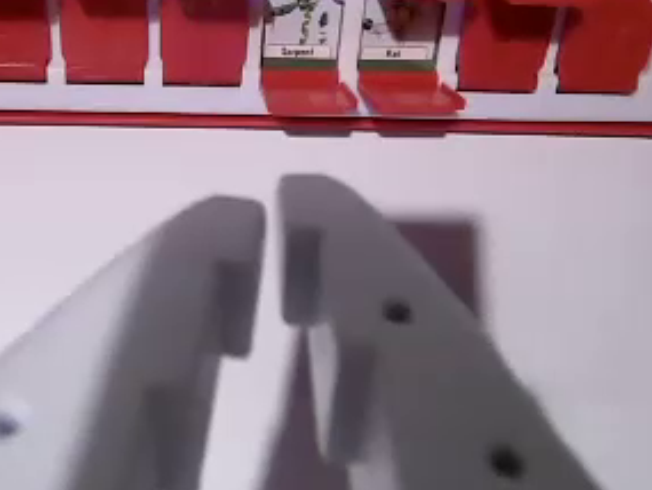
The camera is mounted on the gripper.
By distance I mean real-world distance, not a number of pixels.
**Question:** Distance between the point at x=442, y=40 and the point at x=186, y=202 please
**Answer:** About 10.0 centimeters.

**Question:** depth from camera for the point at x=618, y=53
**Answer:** About 27.0 centimeters.

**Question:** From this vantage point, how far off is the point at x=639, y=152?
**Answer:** About 29.1 centimeters.

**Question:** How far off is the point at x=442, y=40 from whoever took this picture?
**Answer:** About 26.2 centimeters.

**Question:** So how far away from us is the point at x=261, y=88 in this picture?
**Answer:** About 26.0 centimeters.

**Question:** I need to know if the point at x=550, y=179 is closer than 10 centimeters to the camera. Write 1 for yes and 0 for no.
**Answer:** 0

